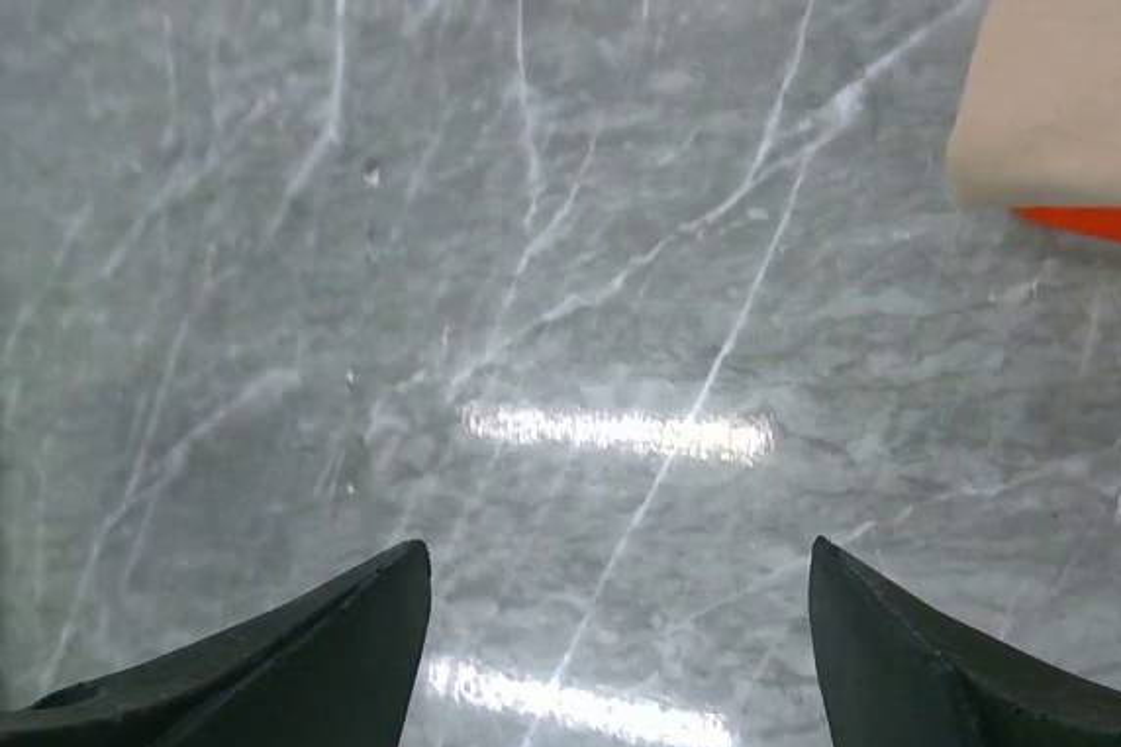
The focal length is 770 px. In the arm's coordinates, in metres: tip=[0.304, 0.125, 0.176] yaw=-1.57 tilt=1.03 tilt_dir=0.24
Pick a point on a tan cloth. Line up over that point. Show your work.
Tan cloth: pixel (1100, 102)
Where the gripper would land: (786, 558)
Error right in the image ≈ 0.102 m
Error up in the image ≈ 0.122 m
Image right, in the arm's axes = (cos(yaw), sin(yaw)) = (cos(-1.57), sin(-1.57)) = (0.001, -1.000)
Image up, in the arm's axes = (-sin(yaw), cos(yaw)) = (1.000, 0.001)
Move = error right · image right + error up · image up = 0.102 · (0.001, -1.000) + 0.122 · (1.000, 0.001) = (0.122, -0.102) m
Target = tip + move = (0.304, 0.125) + (0.122, -0.102) = (0.426, 0.023) m
Length of the move = √(0.122² + (-0.102)²) = 0.159 m
Lined up to begin with (within 0.02 m)? 0.159 ≥ 0.02, so no
